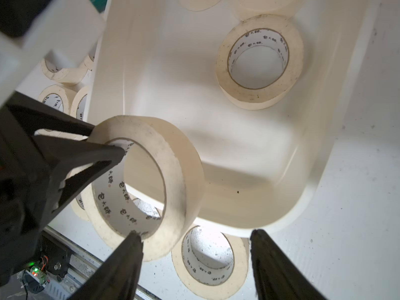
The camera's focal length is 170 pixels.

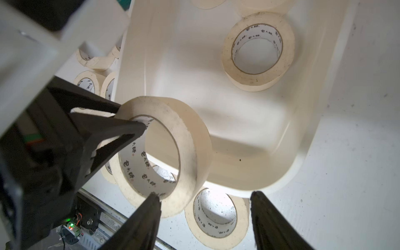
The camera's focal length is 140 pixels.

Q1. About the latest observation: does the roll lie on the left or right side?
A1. right

